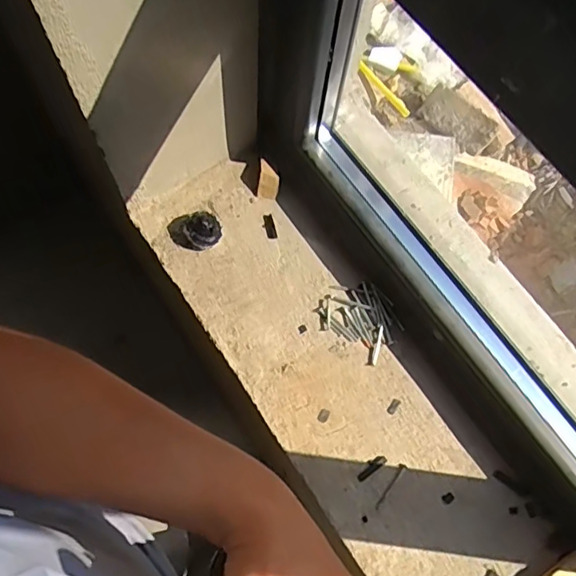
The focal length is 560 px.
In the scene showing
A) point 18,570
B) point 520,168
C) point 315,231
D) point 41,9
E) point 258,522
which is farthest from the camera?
point 520,168

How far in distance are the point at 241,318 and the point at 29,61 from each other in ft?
1.207

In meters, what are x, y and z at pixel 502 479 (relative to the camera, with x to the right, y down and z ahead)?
(0.249, 0.223, 0.654)

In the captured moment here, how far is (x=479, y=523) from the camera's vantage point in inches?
25.26

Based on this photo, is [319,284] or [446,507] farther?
[319,284]

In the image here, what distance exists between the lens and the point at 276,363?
68.8 centimetres

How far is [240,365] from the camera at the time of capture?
2.250ft

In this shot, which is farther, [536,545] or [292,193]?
[292,193]

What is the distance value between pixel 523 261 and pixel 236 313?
1298mm

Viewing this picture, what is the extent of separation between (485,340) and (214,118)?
0.422 metres

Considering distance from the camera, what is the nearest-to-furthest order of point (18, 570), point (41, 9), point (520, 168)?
point (18, 570) → point (41, 9) → point (520, 168)

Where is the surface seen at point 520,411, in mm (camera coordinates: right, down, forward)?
(257, 137, 623)

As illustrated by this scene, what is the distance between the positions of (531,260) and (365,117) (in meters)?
1.136

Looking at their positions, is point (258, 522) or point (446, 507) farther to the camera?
point (446, 507)

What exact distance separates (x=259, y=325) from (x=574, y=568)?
1.449 ft

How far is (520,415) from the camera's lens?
626 millimetres

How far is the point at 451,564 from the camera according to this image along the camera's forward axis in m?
0.625

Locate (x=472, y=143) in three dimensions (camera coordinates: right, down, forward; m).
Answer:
(0.561, -0.440, 1.705)

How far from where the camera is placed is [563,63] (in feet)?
1.098

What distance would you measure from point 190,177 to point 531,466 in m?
0.556

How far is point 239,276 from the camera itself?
2.375ft

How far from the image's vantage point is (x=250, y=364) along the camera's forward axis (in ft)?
2.252

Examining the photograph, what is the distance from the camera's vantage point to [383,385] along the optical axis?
0.687m
